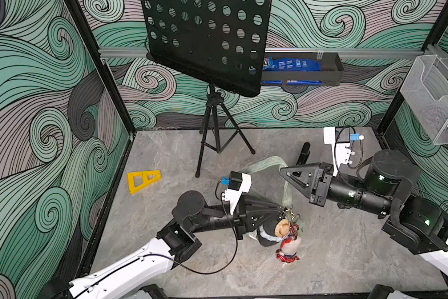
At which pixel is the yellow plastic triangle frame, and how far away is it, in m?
(140, 180), 1.037 m
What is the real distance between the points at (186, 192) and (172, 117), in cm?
77.9
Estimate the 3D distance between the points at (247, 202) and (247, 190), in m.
0.060
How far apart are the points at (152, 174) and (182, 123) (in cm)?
30.5
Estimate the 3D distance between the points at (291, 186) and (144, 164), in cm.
61.9
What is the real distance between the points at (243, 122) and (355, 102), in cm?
50.1
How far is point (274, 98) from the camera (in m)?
1.140
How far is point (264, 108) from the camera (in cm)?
119.0
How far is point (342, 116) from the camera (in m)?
1.226
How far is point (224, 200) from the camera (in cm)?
58.9
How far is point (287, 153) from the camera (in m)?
1.133
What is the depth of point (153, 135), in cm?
121.9
